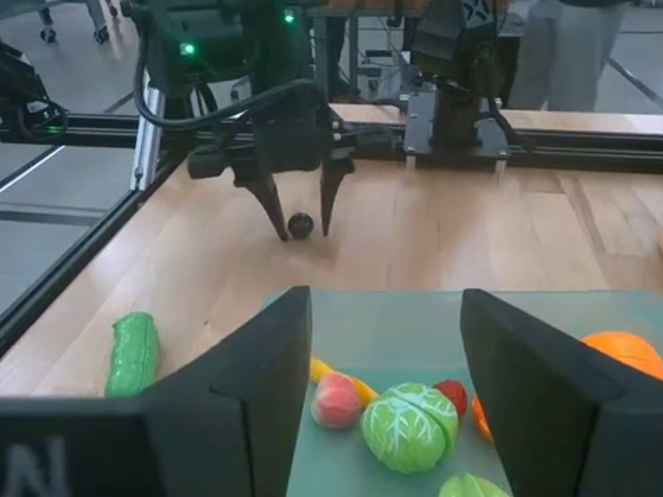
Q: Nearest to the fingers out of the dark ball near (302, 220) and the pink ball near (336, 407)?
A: the pink ball
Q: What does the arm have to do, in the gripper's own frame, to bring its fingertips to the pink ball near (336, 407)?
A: left by 1.5 cm; down by 13.4 cm; forward by 12.5 cm
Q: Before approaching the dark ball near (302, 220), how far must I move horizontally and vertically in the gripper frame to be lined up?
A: left by 5.0 cm; down by 7.9 cm
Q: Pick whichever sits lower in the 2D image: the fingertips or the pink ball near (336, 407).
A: the pink ball near (336, 407)
